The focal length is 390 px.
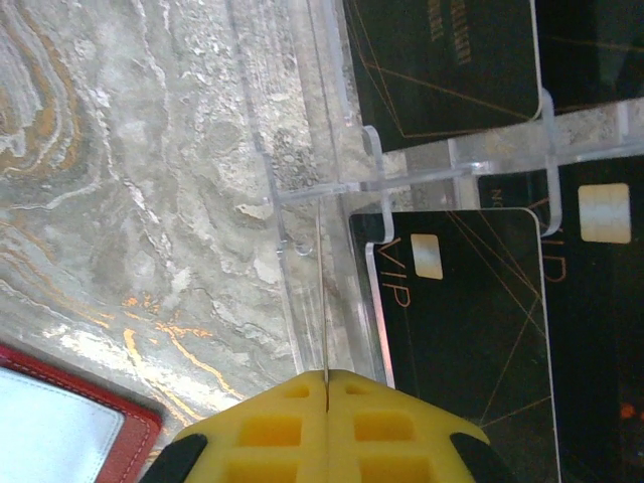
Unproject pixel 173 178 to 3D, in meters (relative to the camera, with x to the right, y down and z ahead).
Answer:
(-0.051, -0.022, 0.133)

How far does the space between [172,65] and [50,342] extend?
0.346 ft

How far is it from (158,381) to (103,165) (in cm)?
7.9

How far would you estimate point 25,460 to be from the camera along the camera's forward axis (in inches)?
5.68

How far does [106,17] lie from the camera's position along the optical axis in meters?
0.12

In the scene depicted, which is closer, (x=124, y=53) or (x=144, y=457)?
(x=124, y=53)

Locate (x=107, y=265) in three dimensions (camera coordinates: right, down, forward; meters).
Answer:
(-0.075, 0.008, 0.136)

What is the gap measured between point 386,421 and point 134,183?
110mm

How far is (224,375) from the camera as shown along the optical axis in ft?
0.48

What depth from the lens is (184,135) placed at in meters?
0.13

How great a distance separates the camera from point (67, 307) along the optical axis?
13.7 cm

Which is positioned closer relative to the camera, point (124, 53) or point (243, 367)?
point (124, 53)

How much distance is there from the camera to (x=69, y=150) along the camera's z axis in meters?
0.13

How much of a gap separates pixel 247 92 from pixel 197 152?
2.6 cm

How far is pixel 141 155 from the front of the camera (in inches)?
5.16

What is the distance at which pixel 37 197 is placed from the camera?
0.427 ft
